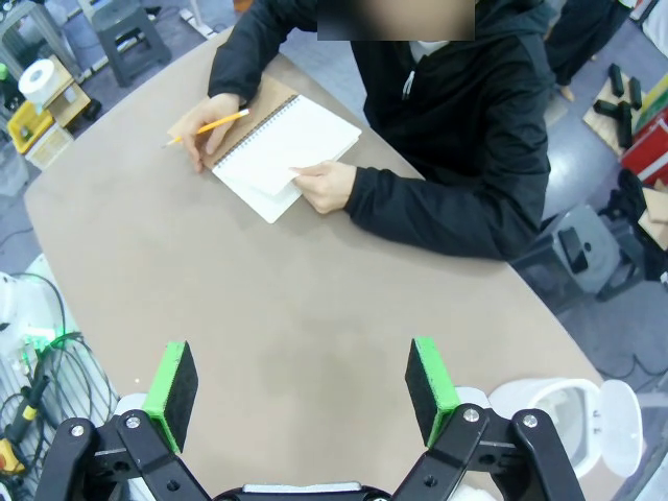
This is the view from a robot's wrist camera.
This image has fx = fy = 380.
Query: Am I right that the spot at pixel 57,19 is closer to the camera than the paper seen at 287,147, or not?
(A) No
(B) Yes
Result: (A)
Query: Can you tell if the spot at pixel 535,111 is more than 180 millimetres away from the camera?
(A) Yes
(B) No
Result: (A)
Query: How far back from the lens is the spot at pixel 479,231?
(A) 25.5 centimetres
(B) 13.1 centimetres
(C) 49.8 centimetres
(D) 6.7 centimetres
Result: (C)
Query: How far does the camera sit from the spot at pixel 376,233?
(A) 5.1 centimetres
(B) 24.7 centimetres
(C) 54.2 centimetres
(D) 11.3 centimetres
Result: (C)
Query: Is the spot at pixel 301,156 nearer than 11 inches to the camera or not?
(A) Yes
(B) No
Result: (B)
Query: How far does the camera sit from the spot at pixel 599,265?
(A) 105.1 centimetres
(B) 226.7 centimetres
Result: (A)
